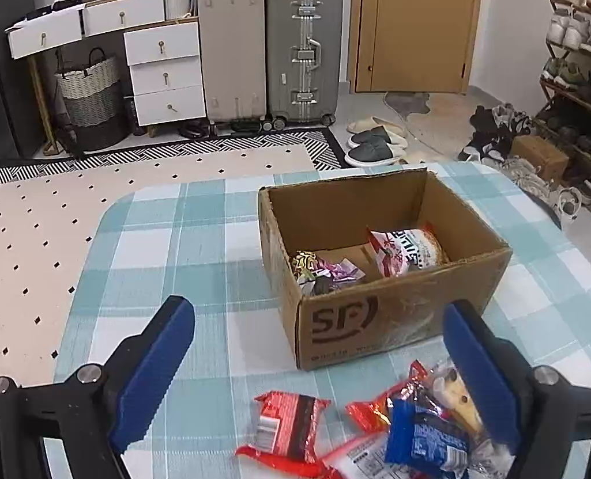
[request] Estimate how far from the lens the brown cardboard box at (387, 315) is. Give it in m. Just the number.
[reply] 0.364
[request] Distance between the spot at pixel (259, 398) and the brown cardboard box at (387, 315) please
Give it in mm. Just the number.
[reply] 160
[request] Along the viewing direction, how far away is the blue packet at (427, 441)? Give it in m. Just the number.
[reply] 0.262
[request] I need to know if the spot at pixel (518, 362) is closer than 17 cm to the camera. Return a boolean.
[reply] true
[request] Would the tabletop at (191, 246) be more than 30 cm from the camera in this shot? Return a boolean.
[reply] true
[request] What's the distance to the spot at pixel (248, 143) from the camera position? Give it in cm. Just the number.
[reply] 199.6
